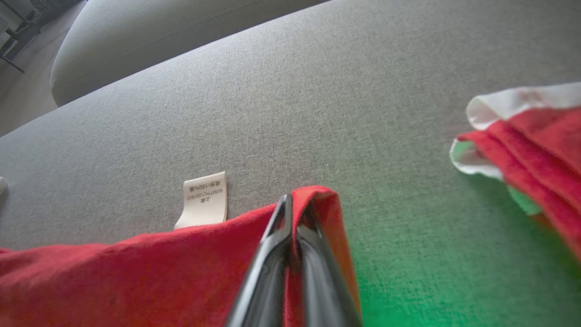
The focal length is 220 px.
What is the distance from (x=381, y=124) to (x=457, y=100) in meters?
0.04

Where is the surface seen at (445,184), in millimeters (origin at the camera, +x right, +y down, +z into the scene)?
(70, 10, 100)

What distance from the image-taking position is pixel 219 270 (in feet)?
0.34

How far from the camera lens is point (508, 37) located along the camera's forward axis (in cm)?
13.5

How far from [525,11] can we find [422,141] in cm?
14.1

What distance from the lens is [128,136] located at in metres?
0.19

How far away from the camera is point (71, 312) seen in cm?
10.8

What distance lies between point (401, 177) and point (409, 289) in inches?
1.86

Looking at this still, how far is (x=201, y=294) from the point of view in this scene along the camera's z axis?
0.333 feet

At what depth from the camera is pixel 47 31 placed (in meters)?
1.67

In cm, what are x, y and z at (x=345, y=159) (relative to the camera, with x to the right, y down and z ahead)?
(2.9, -0.1, 11.9)

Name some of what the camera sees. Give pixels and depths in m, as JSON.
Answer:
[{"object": "care label", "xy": [204, 197], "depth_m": 0.132}]

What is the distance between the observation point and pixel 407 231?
0.10 m

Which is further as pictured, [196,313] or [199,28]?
[199,28]

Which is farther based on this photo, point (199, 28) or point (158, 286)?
point (199, 28)

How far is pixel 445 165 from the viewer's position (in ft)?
0.34

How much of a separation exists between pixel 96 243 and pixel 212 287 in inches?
3.89

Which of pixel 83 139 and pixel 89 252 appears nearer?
pixel 89 252
